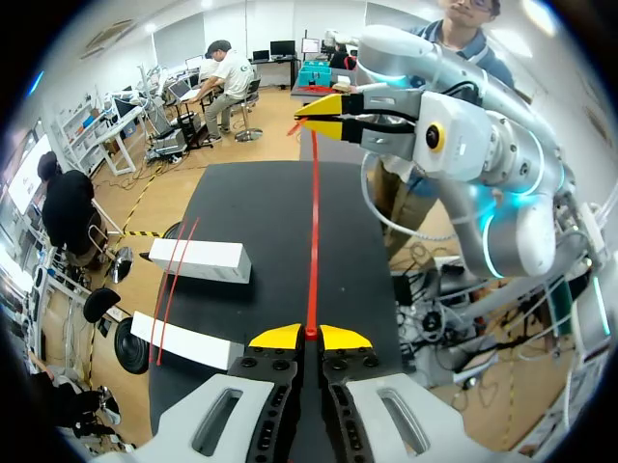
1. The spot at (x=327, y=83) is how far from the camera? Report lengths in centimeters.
I'd estimate 139.1 centimeters.
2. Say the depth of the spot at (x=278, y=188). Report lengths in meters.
Estimated at 0.720 meters.
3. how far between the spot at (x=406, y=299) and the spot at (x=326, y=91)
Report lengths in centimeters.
That's roughly 171.7 centimeters.
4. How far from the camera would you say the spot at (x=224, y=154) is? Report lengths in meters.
Around 2.117 meters.
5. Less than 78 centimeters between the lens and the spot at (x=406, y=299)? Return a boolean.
False
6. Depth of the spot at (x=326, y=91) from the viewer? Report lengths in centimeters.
Close to 140.0 centimeters.
